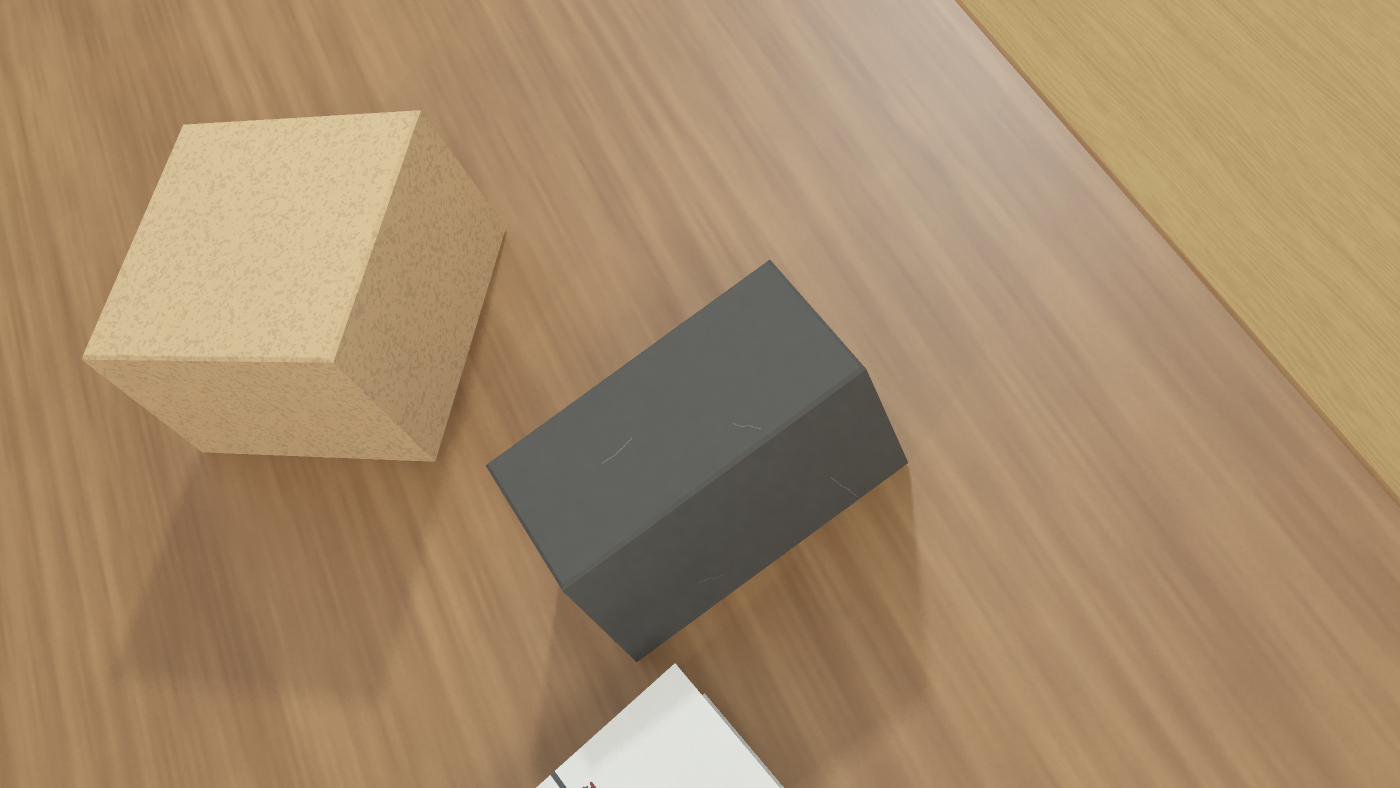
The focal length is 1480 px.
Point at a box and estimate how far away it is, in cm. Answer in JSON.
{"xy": [303, 288], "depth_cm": 34.5}
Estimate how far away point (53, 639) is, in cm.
38.5
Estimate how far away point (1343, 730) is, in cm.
27.5
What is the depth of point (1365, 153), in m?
1.129
